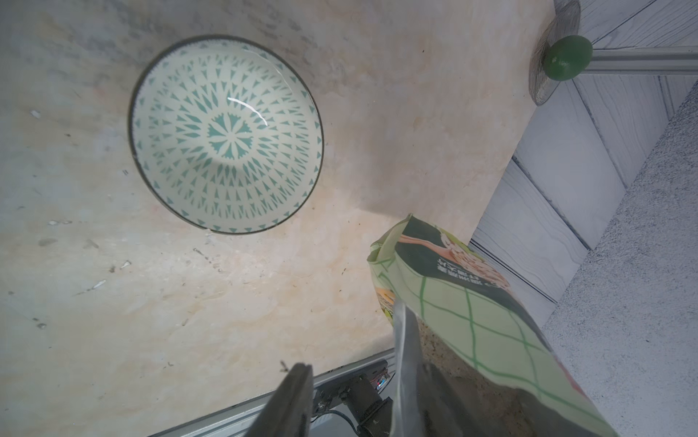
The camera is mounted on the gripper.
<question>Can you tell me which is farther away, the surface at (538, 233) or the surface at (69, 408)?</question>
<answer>the surface at (538, 233)</answer>
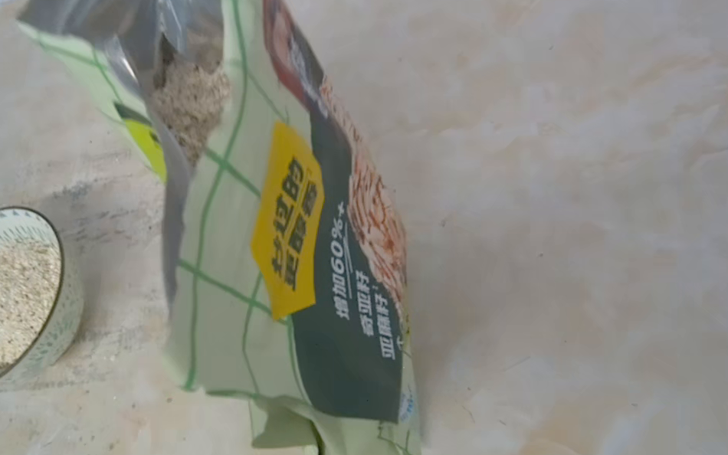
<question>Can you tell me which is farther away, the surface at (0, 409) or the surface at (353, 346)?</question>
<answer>the surface at (0, 409)</answer>
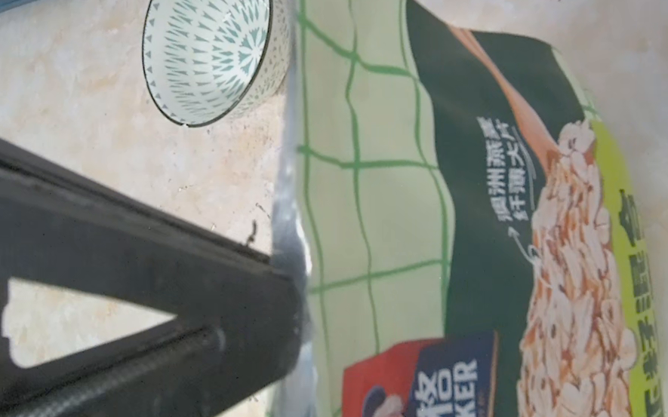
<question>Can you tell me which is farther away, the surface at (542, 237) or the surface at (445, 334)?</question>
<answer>the surface at (542, 237)</answer>
